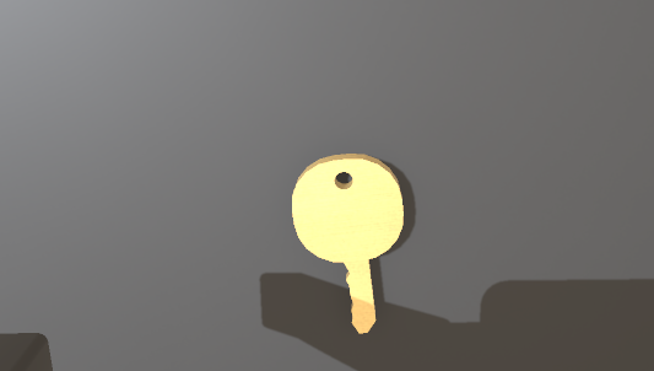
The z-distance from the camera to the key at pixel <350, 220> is 6.1 inches.
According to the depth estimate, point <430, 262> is 6.4 inches from the camera.
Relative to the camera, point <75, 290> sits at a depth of 6.7 inches.
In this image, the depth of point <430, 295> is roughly 6.5 inches.
